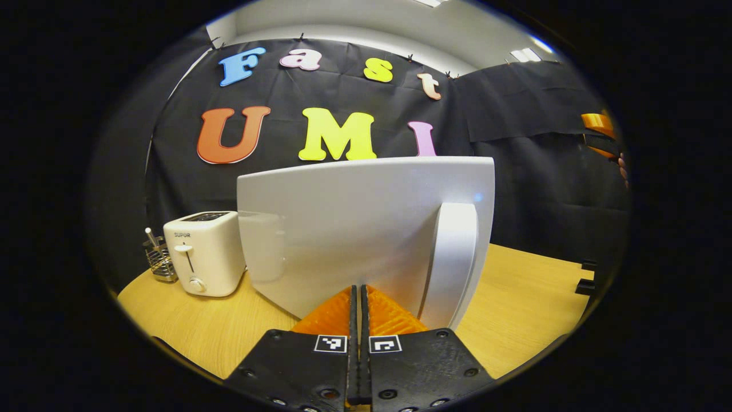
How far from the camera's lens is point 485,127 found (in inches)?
36.27

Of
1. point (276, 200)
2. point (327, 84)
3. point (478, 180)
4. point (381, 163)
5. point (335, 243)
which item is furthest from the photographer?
point (327, 84)

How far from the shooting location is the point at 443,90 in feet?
2.975

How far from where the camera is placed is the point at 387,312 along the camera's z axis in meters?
0.099

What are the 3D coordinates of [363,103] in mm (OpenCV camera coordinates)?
(3, -559, 727)

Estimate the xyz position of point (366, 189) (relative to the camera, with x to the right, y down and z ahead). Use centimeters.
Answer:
(0.2, -1.6, 13.5)

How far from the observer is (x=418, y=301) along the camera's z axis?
0.125 m

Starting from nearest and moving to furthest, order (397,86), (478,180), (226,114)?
(478,180), (226,114), (397,86)

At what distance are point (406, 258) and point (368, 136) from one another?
2.406 feet

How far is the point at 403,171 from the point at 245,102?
0.779m

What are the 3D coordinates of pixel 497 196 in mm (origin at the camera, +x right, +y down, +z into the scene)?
(833, -83, 915)

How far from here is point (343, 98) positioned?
686 millimetres

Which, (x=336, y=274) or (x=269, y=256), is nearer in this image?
(x=336, y=274)

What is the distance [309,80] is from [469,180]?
861mm

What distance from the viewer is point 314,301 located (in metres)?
0.173

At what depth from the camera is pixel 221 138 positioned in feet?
1.578

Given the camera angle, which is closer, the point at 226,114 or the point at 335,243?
the point at 335,243

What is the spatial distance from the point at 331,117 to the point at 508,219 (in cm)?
120.5

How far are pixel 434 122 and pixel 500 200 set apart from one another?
67.5 centimetres

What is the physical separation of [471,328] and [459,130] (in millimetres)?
1177

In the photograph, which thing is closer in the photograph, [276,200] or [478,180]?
[478,180]

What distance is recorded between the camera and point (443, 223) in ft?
0.334

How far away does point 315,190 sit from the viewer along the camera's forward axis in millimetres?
154
